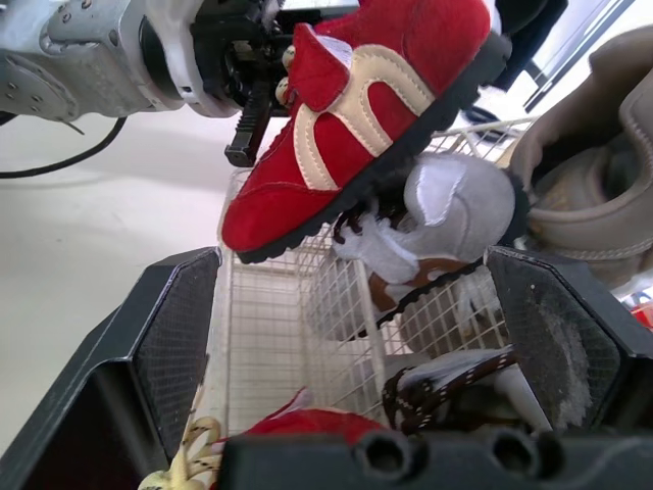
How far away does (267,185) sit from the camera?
176 mm

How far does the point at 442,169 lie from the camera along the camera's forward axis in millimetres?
173

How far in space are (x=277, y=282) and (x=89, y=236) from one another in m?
0.151

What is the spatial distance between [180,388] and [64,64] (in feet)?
0.632

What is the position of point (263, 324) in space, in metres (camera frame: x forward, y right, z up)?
(0.321, -0.050, -0.067)

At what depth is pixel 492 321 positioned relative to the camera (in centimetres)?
23.1

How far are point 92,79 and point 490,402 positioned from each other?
232 millimetres

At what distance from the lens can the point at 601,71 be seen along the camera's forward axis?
0.518ft

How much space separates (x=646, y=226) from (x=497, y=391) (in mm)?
89

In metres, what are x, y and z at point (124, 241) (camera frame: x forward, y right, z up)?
(0.316, -0.159, -0.001)

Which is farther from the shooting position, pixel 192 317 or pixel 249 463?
pixel 192 317

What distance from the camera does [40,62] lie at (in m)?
0.197

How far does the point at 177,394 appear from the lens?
7.2 centimetres

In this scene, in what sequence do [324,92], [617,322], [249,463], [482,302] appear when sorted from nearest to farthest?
[249,463]
[617,322]
[324,92]
[482,302]

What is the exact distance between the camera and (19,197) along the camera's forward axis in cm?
30.4

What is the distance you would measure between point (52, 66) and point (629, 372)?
0.824 feet

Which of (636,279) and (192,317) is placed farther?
(636,279)

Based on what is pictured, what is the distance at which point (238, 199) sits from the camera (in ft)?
0.624

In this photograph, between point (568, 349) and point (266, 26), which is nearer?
point (568, 349)

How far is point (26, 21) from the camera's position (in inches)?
7.74

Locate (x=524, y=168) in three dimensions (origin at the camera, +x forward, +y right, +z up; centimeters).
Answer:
(19.2, 9.7, 3.5)

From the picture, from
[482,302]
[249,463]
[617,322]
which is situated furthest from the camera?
[482,302]
